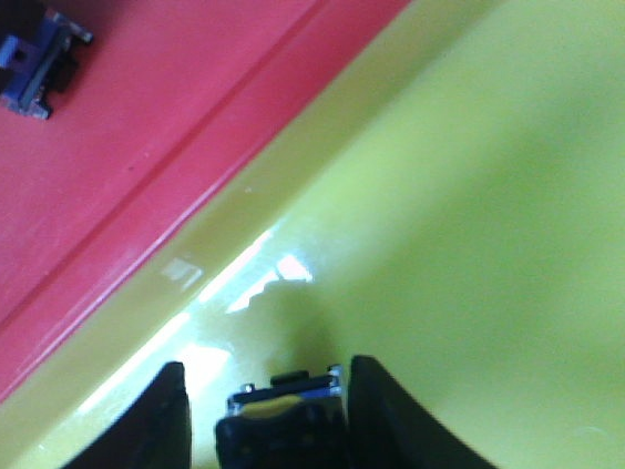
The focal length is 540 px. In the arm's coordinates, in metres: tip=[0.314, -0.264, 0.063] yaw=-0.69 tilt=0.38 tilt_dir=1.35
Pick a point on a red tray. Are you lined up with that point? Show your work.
Red tray: at (40, 213)
Spot straight below the gripper: (280, 403)
Gap right in the image ≈ -0.084 m
Gap up in the image ≈ 0.045 m
Image right, in the arm's axes = (cos(yaw), sin(yaw)) = (cos(-0.69), sin(-0.69)) = (0.771, -0.637)
Image up, in the arm's axes = (-sin(yaw), cos(yaw)) = (0.637, 0.771)
Move = gap right · image right + gap up · image up = -0.084 · (0.771, -0.637) + 0.045 · (0.637, 0.771) = (-0.036, 0.088) m
Target = tip + move = (0.314, -0.264) + (-0.036, 0.088) = (0.278, -0.176) m
Distance to move = √((-0.036)² + 0.088²) = 0.095 m
Lined up (within 0.02 m)? 0.095 ≥ 0.02, so no
